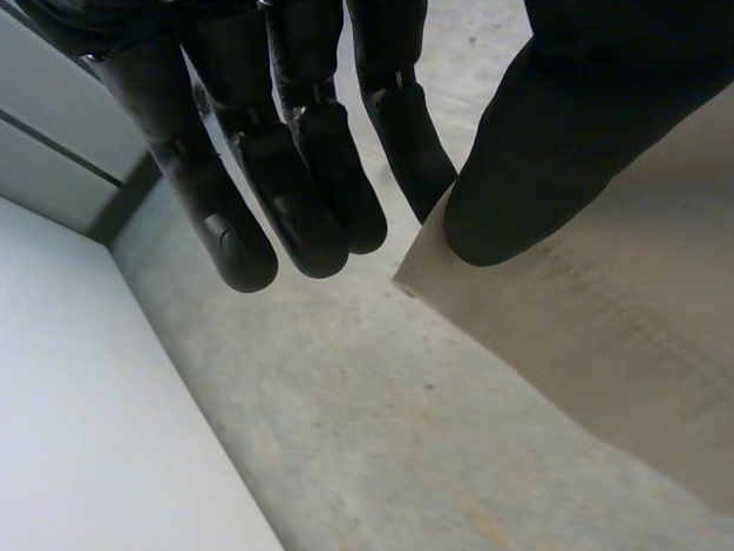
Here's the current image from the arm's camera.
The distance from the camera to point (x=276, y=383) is 0.755 m.
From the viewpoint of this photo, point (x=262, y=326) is 0.830 m away.
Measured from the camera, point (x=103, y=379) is 0.696 m away.
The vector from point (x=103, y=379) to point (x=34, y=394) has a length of 0.131 m.
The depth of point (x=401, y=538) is 0.550 m.
